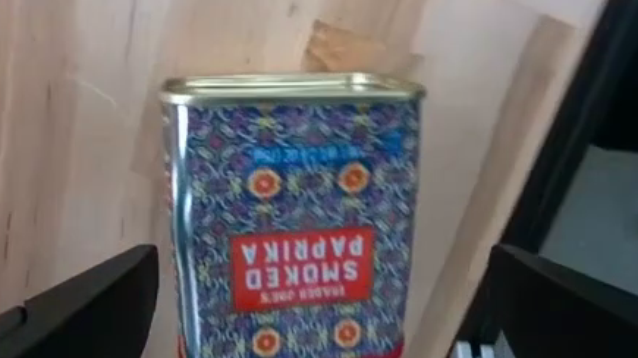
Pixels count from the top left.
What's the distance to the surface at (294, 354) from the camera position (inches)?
5.0

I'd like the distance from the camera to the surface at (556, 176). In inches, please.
7.5

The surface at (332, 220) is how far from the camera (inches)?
4.8

